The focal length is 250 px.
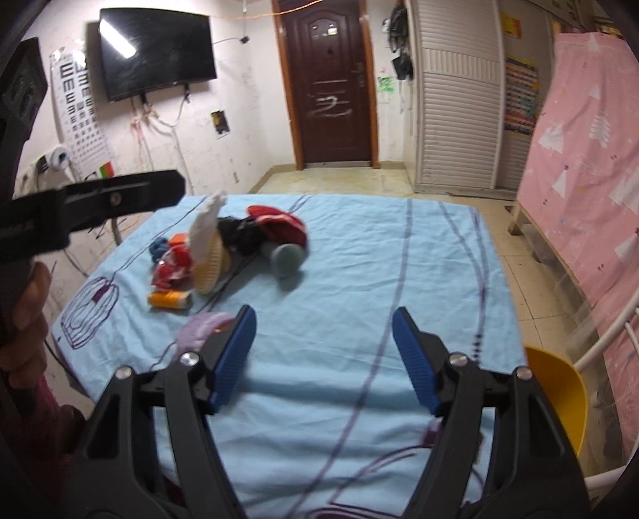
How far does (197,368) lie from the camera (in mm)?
66

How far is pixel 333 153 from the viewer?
8.225 feet

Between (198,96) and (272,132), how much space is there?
3.901ft

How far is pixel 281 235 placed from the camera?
10.25 inches

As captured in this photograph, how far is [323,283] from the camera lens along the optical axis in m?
0.233

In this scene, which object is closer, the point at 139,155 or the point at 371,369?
the point at 371,369

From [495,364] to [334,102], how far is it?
2.566 m

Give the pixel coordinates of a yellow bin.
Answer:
(559, 395)

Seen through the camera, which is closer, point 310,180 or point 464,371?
point 464,371

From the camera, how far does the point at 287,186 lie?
7.554ft

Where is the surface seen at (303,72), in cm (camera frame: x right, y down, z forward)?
(-20.5, -179.8, 197.5)

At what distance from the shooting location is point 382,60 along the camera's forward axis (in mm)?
1736

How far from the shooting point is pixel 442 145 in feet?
5.398

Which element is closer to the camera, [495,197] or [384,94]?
[495,197]

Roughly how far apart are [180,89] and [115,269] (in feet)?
4.635

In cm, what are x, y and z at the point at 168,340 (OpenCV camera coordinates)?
(-14.5, 8.3, 18.5)

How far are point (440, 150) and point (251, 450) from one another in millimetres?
2064

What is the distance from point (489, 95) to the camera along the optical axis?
1.272m
